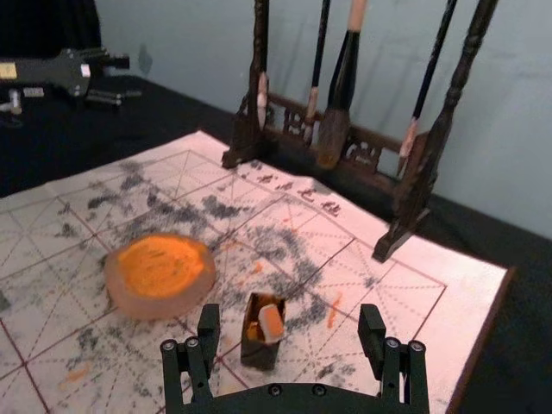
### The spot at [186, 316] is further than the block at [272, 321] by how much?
82 millimeters.

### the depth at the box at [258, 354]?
230 millimeters.

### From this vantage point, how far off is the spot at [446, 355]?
262 millimeters.

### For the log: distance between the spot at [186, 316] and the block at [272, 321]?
111 millimeters.

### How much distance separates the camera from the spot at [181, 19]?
658 millimeters.

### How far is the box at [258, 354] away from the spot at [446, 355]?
149 millimeters.

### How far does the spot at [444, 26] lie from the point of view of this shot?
260 millimeters.

